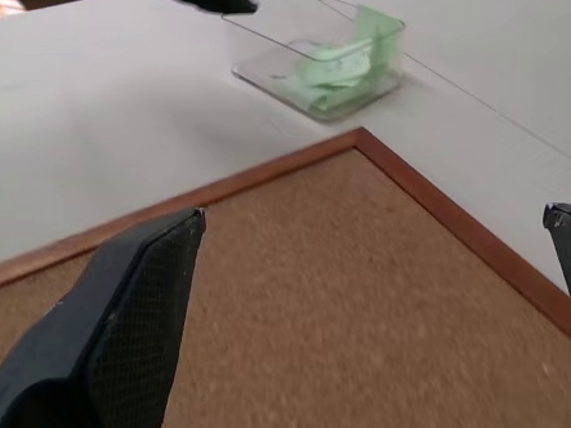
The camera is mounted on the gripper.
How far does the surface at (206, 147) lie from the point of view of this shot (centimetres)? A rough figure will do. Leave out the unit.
37
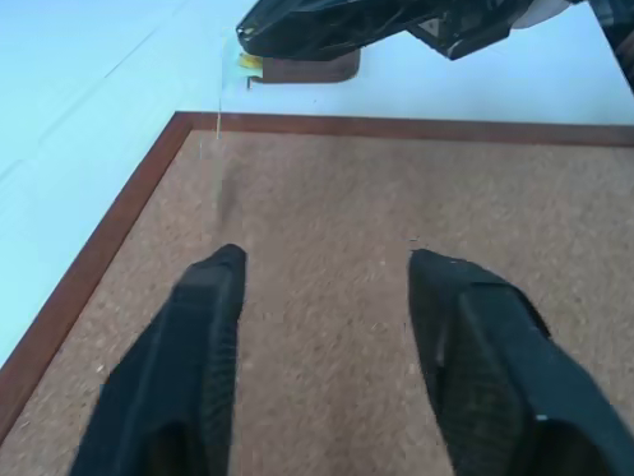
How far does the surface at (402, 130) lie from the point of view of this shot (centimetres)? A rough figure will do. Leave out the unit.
30
